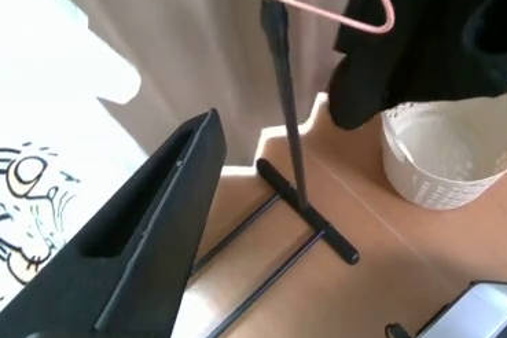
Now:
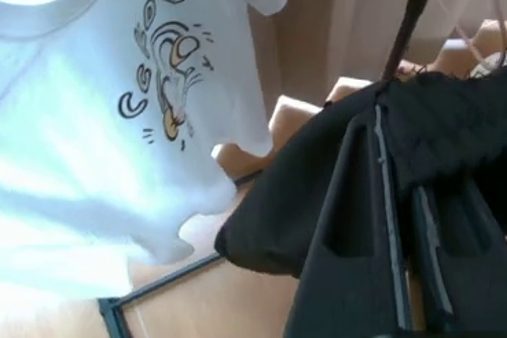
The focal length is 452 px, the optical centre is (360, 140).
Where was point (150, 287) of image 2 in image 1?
out of view
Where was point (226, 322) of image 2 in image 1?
out of view
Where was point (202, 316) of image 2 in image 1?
out of view
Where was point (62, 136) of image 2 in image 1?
out of view
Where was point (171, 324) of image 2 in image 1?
out of view
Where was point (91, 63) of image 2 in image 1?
out of view
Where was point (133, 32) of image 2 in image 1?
out of view
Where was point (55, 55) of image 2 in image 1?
out of view
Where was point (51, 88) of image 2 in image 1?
out of view
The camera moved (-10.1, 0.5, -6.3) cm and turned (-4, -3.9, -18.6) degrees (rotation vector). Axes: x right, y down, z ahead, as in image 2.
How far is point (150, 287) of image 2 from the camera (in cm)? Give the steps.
Match in image 1: out of view, so can't triangulate
Depth ≈ 117.0 cm
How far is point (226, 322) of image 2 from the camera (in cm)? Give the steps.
Match in image 1: out of view, so can't triangulate
Depth ≈ 118.2 cm
